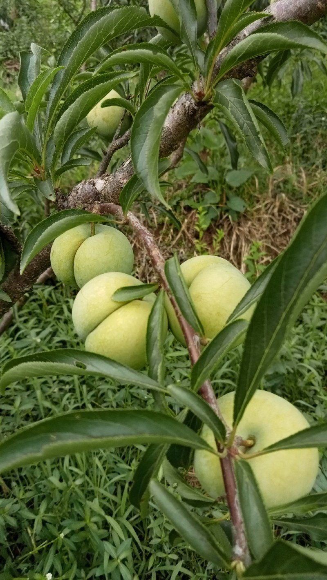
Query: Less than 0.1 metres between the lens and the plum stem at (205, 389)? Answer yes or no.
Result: No
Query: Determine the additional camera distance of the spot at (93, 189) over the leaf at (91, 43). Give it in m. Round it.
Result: 0.08 metres
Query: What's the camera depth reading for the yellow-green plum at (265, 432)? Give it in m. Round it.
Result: 0.27 metres
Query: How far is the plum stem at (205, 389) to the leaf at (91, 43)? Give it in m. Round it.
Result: 0.22 metres
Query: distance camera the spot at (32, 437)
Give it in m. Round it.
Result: 0.21 metres
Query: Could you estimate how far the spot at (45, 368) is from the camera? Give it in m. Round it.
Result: 0.25 metres
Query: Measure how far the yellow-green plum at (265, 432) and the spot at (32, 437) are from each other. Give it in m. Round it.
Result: 0.12 metres
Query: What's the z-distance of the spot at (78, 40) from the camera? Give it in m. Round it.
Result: 0.33 metres
